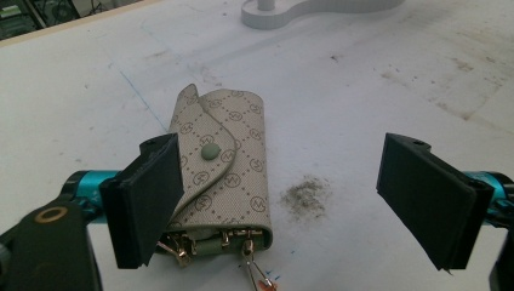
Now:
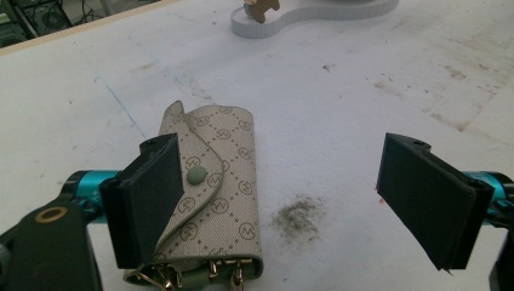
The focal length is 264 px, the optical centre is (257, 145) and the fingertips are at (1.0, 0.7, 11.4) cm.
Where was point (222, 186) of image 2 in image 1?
[234, 162]
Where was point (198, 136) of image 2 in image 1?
[211, 116]
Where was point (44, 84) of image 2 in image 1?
[59, 69]
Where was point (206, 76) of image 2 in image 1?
[217, 65]
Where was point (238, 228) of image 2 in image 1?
[249, 201]
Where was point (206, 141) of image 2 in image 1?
[219, 121]
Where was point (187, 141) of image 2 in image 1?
[201, 120]
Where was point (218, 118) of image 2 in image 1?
[230, 101]
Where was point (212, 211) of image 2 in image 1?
[224, 184]
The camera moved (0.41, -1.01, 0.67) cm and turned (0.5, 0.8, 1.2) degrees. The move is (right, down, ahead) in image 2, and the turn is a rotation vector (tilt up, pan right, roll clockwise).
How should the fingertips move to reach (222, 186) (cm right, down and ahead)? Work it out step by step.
Match in image 1: (234, 162)
Lens distortion: small
Corrected for the turn = (234, 162) rotated by (-0.5, -0.8, -1.2) degrees = (231, 165)
Parallax in y = 165 - 186 = -21 px
Pixels from centre = 165 - 145 = 20 px
Depth = (focal length * move down - pixels from centre * move ahead) / parallax = (264 * (-1.01) - 20 * 0.67) / (-21) = (-266.64 - 13.4) / (-21) = -280.04 / (-21) = 13.3 cm
Right of the camera = (x - centre x) * depth / focal length = (222 - 257) * 13.3 / 264 = -1.8 cm
Down from the camera = (y - centre y) * depth / focal length = (186 - 145) * 13.3 / 264 = 2.1 cm
Offset = (right, down, depth) - fingertips = (-1.8, 2.1, 13.3) - (1.0, 0.7, 11.4) = (-2.8, 1.4, 1.9) cm
Is that point where the fingertips would close? no
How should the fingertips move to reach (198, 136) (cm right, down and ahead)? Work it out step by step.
Match in image 1: (211, 116)
Lens distortion: small
Corrected for the turn = (211, 116) rotated by (-0.5, -0.8, -1.2) degrees = (207, 119)
Parallax in y = 119 - 136 = -17 px
Pixels from centre = 119 - 145 = -26 px
Depth = (focal length * move down - pixels from centre * move ahead) / parallax = (264 * (-1.01) - (-26) * 0.67) / (-17) = (-266.64 - (-17.42)) / (-17) = -249.22 / (-17) = 14.7 cm
Right of the camera = (x - centre x) * depth / focal length = (198 - 257) * 14.7 / 264 = -3.3 cm
Down from the camera = (y - centre y) * depth / focal length = (136 - 145) * 14.7 / 264 = -0.5 cm
Offset = (right, down, depth) - fingertips = (-3.3, -0.5, 14.7) - (1.0, 0.7, 11.4) = (-4.3, -1.2, 3.3) cm
Is that point where the fingertips would close? no
